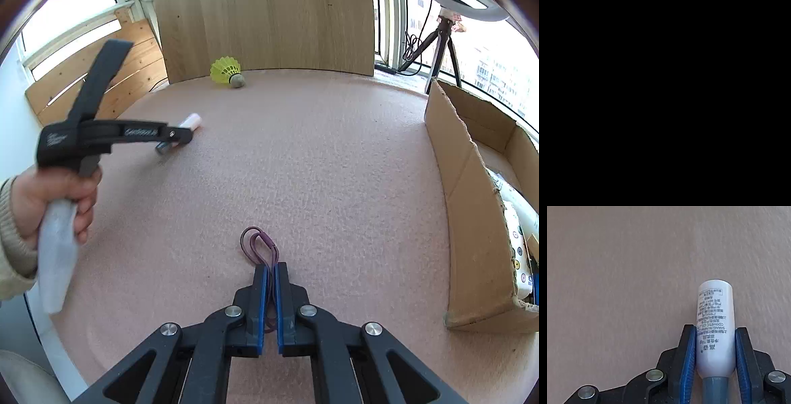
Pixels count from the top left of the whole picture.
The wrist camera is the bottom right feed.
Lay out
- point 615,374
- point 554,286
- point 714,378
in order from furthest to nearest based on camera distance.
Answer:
1. point 554,286
2. point 615,374
3. point 714,378

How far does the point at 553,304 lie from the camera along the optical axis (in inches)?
5.99

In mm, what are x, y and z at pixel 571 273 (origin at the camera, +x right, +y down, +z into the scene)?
(-76, -21, 162)

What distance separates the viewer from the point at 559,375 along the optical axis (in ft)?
0.425

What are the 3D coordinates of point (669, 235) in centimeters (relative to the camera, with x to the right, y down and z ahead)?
(0.0, -5.4, 17.2)

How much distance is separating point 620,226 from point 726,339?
130mm

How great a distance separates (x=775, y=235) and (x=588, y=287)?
0.153m

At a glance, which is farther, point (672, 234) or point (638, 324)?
point (672, 234)

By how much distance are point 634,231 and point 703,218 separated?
0.194 feet

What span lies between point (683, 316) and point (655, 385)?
0.219 feet

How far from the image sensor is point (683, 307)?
0.472ft

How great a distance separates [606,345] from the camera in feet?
0.448

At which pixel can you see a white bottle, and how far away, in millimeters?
(715, 312), 114 millimeters

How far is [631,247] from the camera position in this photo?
0.169 metres

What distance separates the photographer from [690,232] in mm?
172

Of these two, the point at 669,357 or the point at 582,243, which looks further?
the point at 582,243

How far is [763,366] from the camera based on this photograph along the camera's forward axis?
8.7cm

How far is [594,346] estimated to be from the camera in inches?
5.39
